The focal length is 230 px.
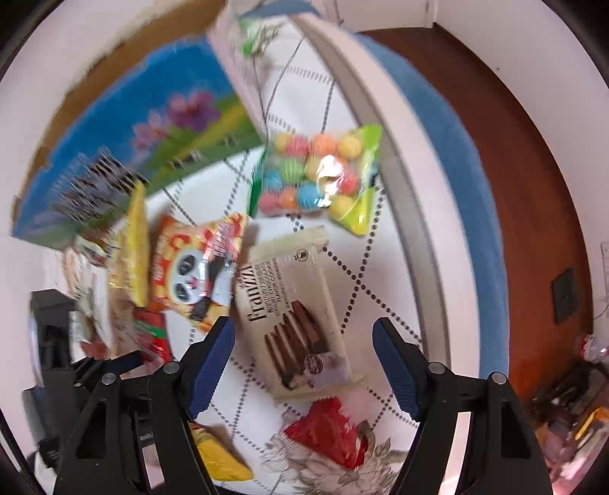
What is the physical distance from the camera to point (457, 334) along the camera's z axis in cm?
10.9

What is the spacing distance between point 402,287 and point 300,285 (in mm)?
57

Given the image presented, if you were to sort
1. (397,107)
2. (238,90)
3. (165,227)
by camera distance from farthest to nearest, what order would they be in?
(165,227) → (397,107) → (238,90)

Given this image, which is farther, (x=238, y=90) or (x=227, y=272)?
(x=227, y=272)

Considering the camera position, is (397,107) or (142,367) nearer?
(397,107)

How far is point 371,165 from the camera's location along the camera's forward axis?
0.415ft

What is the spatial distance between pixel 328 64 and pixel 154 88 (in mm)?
133

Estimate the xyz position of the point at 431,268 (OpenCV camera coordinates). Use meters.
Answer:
(0.070, 0.006, 0.115)

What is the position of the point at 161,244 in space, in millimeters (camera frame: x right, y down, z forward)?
(-103, -10, 150)

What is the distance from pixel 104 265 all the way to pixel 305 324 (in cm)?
20.9

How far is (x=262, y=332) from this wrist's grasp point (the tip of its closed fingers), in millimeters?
27

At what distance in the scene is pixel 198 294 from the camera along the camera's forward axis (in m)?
0.139

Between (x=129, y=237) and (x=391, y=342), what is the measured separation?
161 mm

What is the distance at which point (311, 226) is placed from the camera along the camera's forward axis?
136 millimetres

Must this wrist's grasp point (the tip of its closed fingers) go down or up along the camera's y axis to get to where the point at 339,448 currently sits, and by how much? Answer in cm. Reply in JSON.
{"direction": "down", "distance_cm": 9.4}

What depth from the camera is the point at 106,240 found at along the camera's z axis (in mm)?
172

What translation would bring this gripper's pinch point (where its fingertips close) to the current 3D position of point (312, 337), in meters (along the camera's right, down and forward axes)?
(0.005, 0.008, -0.002)

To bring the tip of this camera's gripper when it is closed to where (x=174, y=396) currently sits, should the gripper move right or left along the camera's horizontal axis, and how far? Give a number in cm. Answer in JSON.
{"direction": "left", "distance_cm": 4.1}

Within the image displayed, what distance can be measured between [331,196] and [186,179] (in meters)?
0.105

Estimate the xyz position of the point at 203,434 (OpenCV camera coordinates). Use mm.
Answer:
(-82, 145, 141)

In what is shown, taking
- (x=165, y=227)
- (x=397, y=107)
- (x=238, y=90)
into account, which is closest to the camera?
(x=238, y=90)

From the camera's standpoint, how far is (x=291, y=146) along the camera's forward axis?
0.136m

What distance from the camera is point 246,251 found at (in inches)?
5.41

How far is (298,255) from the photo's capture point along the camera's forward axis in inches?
5.11

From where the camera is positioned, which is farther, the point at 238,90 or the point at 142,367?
the point at 142,367

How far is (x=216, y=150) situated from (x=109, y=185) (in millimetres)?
80

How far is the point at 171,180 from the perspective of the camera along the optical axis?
0.472 ft
